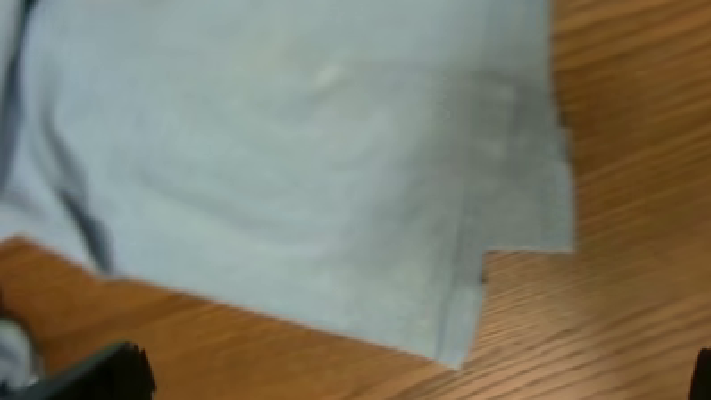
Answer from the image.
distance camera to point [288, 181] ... 12.6 inches.
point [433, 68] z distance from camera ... 11.3 inches.
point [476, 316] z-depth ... 12.7 inches.
